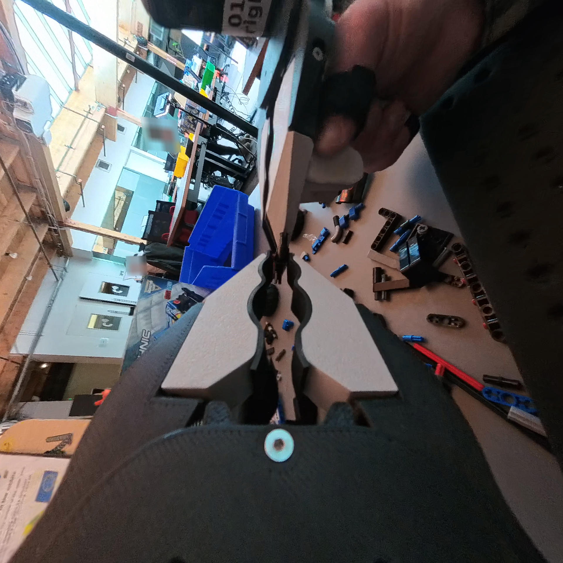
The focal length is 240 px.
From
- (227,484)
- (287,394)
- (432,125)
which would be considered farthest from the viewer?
(287,394)

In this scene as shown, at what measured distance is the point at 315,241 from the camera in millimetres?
322

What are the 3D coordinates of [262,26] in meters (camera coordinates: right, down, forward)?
(-0.014, -0.179, 0.166)

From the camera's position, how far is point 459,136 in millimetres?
173

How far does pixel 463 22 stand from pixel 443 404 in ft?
0.725

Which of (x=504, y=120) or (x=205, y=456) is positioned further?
(x=504, y=120)

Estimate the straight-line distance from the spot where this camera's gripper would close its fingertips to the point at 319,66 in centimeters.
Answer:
9.9

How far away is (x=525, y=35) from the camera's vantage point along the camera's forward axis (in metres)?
0.156

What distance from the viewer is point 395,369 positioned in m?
0.069

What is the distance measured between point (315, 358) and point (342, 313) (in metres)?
0.024

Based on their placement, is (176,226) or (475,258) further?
(176,226)

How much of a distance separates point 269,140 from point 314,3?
0.065 m

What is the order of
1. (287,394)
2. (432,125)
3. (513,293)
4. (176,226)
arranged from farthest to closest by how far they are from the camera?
(176,226) → (287,394) → (432,125) → (513,293)

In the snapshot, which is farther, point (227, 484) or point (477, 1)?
point (477, 1)

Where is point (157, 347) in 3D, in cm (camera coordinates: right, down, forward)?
(-4.0, 2.1, 7.6)

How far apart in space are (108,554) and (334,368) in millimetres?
56

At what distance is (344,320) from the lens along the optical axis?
0.281ft

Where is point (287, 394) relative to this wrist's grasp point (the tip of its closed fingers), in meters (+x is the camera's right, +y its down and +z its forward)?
(0.008, 0.163, 0.156)

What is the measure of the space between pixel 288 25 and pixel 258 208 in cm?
43.6

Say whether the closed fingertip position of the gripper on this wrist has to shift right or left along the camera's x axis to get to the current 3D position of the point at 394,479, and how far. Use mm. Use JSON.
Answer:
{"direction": "right", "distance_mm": 21}

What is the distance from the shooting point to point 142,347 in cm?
33.3

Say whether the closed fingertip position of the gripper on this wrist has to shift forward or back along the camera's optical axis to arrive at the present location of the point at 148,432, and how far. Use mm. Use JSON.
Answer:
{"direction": "back", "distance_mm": 97}

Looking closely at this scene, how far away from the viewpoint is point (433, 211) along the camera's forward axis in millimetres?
199

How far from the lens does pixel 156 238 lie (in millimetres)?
2910

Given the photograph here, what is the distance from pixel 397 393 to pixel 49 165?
6.691 metres

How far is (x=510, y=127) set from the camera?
0.485ft

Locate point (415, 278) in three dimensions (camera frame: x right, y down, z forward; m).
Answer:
(0.104, -0.003, 0.183)
